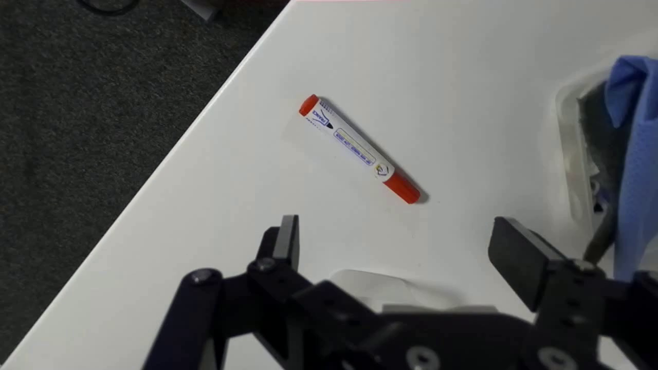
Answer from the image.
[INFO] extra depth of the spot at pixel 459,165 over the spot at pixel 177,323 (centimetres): 25.2
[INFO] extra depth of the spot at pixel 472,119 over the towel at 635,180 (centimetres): 6.2
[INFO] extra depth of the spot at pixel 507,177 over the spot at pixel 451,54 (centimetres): 4.6
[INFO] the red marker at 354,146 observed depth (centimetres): 32.8
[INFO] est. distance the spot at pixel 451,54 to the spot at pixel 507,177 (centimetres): 12.7
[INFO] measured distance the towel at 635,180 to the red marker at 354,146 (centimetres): 20.5
